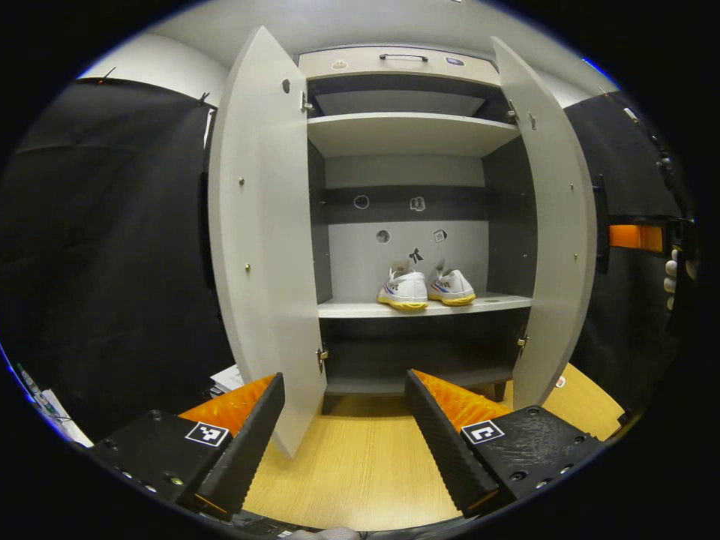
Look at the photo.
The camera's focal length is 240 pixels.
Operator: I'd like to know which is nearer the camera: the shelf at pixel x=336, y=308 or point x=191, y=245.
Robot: shelf at pixel x=336, y=308
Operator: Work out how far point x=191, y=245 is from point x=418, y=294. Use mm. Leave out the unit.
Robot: 821
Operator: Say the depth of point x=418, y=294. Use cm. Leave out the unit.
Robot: 41.1
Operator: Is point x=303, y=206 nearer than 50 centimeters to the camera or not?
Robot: yes
